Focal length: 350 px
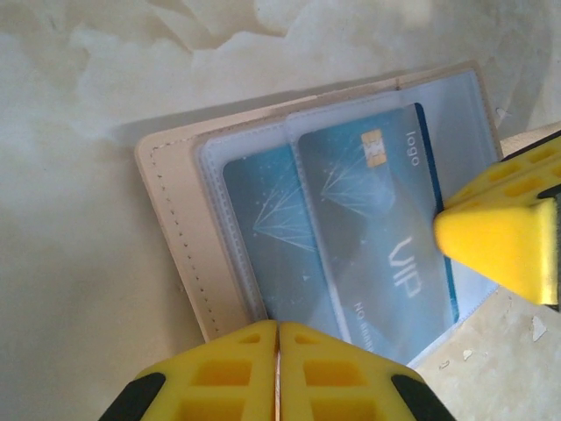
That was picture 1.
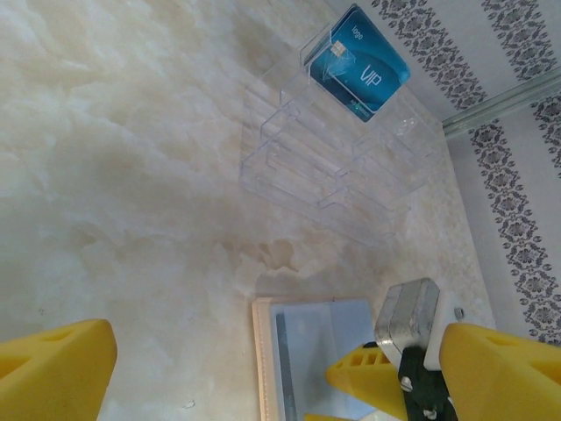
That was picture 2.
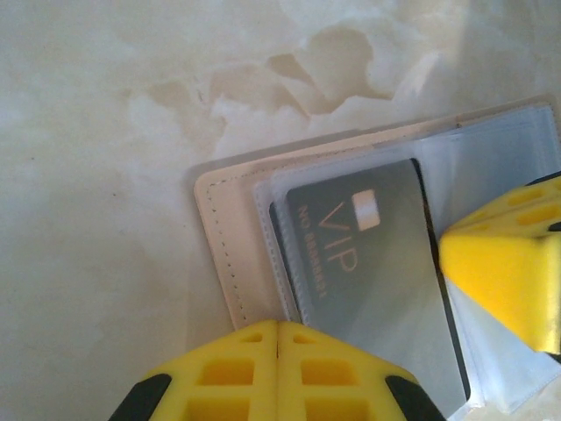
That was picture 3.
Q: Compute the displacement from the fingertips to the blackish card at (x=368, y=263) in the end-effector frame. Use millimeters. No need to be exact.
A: right 28, up 12, forward 20
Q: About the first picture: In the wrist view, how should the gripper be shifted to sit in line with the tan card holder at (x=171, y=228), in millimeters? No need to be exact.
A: left 27, up 30
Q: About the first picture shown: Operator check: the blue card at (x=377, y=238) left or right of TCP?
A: right
